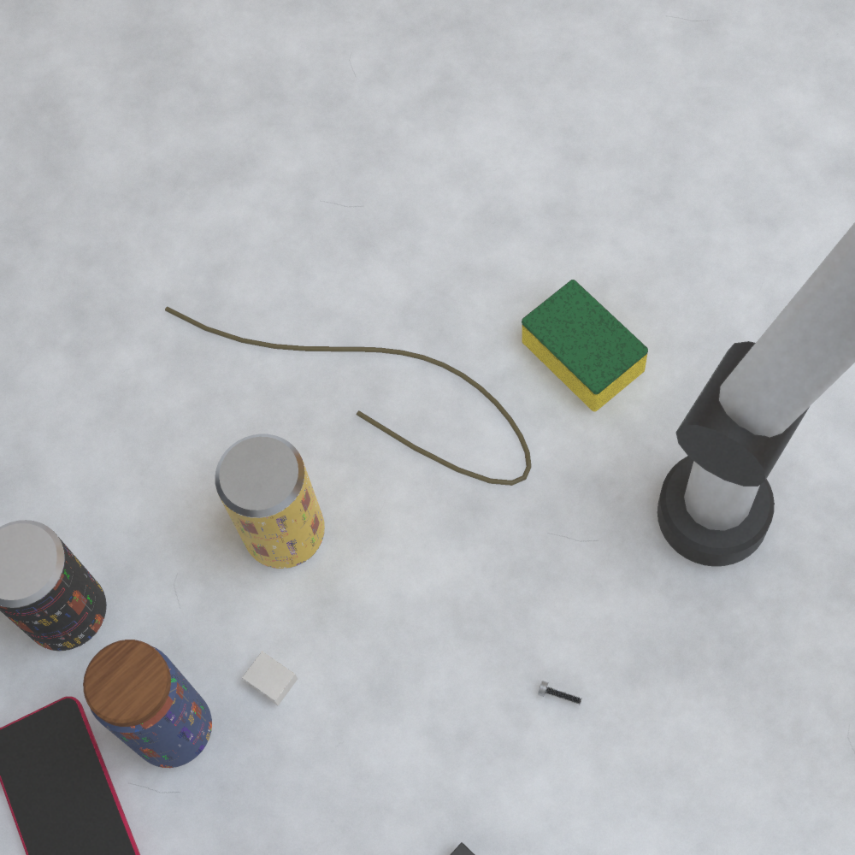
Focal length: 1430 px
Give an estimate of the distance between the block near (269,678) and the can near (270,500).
14.8 cm.
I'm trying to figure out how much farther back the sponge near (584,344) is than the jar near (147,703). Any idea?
21.0 cm.
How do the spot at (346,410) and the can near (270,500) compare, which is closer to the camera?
The can near (270,500).
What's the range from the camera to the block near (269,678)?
108.1 cm.
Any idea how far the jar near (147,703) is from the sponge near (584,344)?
45.2 cm.
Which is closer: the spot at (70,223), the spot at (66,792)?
The spot at (66,792).
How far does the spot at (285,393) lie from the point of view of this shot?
119.7 cm.
